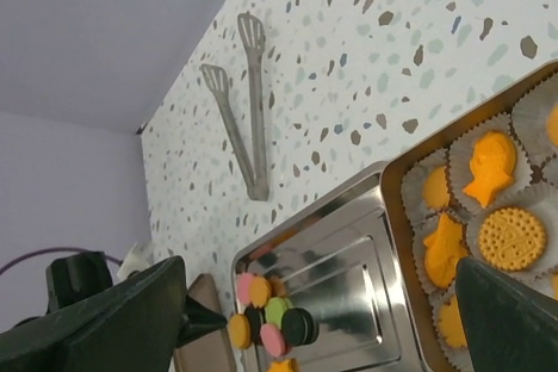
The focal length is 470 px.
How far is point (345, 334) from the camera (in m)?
0.515
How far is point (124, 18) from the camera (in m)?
0.819
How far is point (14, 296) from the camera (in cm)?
83.3
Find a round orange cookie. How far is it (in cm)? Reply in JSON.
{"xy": [512, 235], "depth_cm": 35.2}
